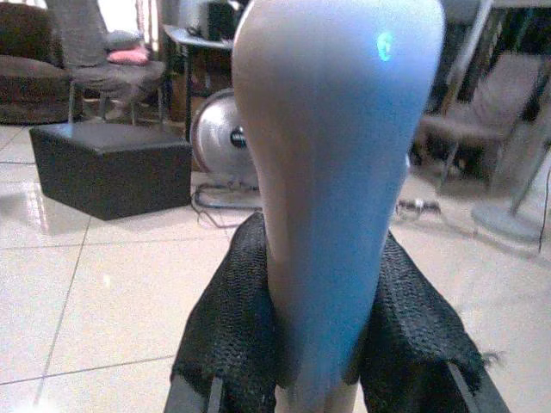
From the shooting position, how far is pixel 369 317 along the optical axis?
66 mm

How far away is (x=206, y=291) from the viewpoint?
0.07 metres

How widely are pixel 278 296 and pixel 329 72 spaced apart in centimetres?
4.0

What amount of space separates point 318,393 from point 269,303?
0.03m

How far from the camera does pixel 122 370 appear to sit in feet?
2.64

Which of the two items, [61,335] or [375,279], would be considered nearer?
[375,279]

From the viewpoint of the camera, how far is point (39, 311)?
2.981 feet

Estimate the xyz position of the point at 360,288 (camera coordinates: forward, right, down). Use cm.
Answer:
(5.9, 1.4, 1.3)

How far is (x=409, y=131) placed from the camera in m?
0.07

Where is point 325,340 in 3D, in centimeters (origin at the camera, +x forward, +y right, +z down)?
(6.3, 0.9, 2.3)

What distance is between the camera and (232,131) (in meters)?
1.40

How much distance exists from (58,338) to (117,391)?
221 mm

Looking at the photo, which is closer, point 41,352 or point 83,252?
point 41,352

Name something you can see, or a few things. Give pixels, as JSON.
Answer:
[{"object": "broom handle", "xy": [331, 198]}]

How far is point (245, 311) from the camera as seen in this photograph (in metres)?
0.06

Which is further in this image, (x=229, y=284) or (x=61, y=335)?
(x=61, y=335)

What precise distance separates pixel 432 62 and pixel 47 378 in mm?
966

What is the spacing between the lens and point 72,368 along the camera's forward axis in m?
0.79
